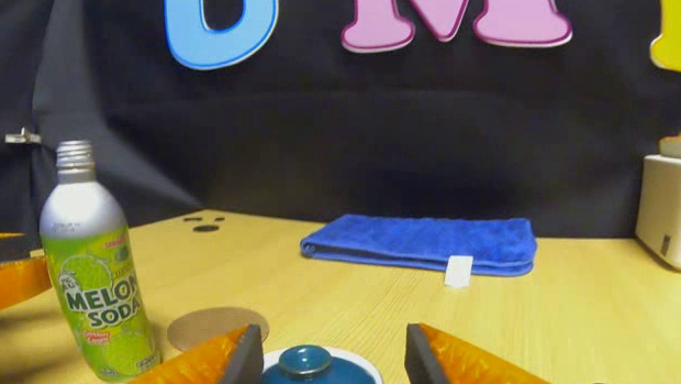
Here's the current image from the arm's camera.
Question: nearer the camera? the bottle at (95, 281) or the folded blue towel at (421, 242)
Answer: Looks like the bottle.

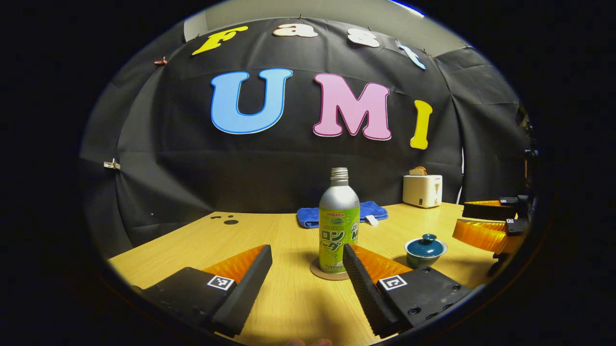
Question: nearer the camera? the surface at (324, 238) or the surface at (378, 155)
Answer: Looks like the surface at (324, 238).

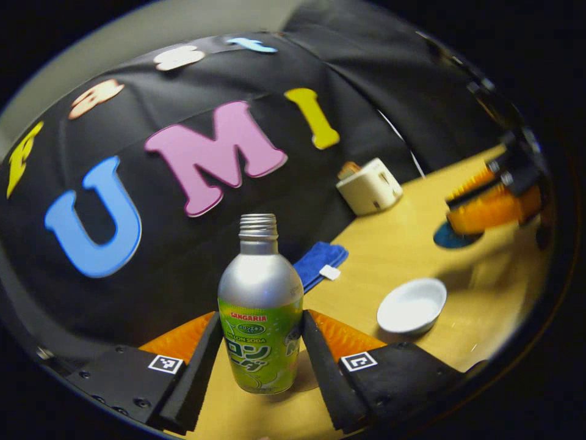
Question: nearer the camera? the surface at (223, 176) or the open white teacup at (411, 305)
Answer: Looks like the open white teacup at (411, 305).

